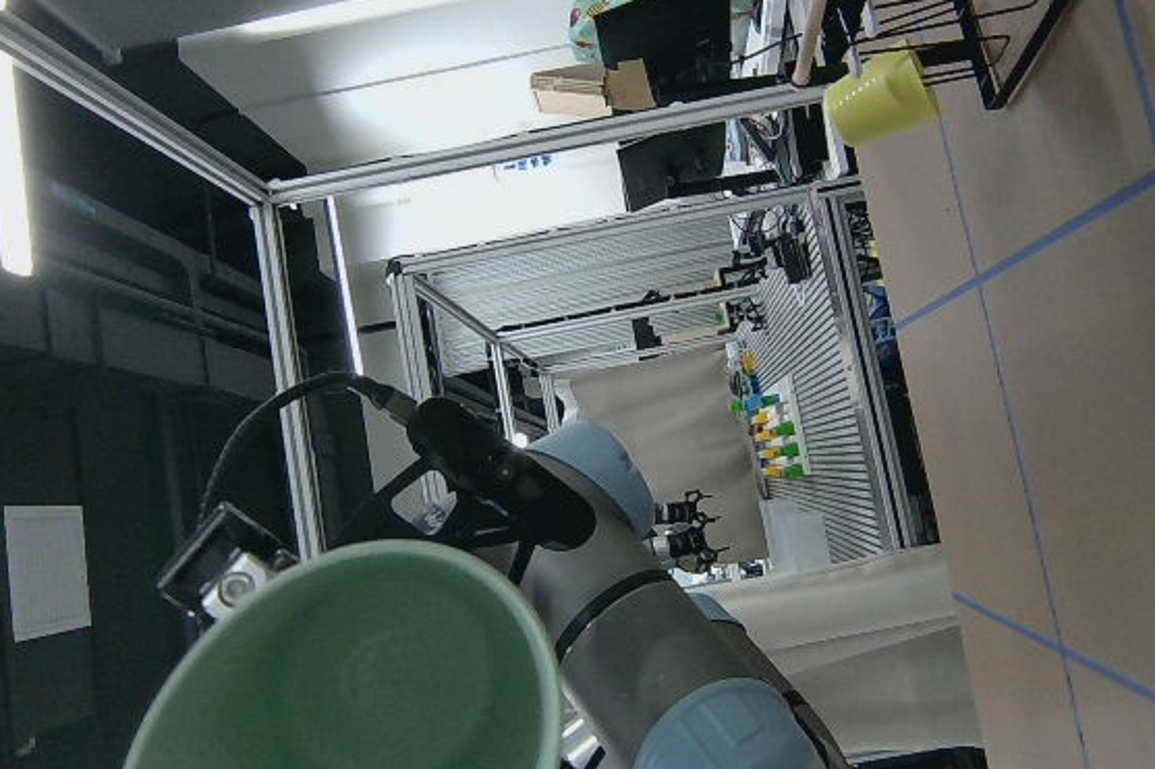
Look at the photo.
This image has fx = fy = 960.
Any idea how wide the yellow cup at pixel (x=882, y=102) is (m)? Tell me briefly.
The real-world width of the yellow cup at pixel (x=882, y=102) is close to 0.08 m.
